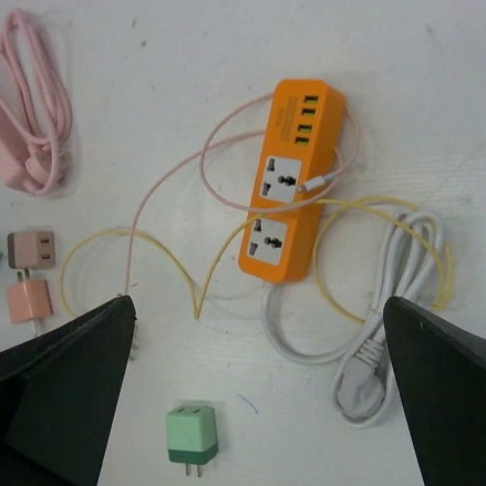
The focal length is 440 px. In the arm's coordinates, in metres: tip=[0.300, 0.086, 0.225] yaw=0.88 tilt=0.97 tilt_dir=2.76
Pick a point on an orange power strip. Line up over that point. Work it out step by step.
Orange power strip: pixel (306, 117)
Spot straight below the gripper: (371, 283)
Offset right in the image ≈ -0.042 m
Offset up in the image ≈ 0.126 m
Image right, in the arm's axes = (cos(yaw), sin(yaw)) = (cos(0.88), sin(0.88)) = (0.637, 0.771)
Image up, in the arm's axes = (-sin(yaw), cos(yaw)) = (-0.771, 0.637)
Move = offset right * image right + offset up * image up = -0.042 * (0.637, 0.771) + 0.126 * (-0.771, 0.637) = (-0.124, 0.048) m
Goal = tip + move = (0.300, 0.086) + (-0.124, 0.048) = (0.176, 0.134) m
Distance to move = sqrt((-0.124)^2 + 0.048^2) = 0.133 m
Lined up before moving (within 0.02 m)? 0.133 >= 0.02, so no
